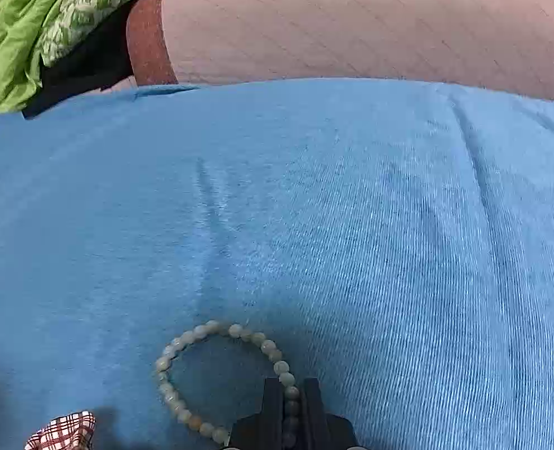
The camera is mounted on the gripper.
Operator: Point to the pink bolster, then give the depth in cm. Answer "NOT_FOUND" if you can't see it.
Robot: <391, 27>, 32.2 centimetres
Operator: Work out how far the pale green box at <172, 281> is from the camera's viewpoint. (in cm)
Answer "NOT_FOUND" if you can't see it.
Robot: NOT_FOUND
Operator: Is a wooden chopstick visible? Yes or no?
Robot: no
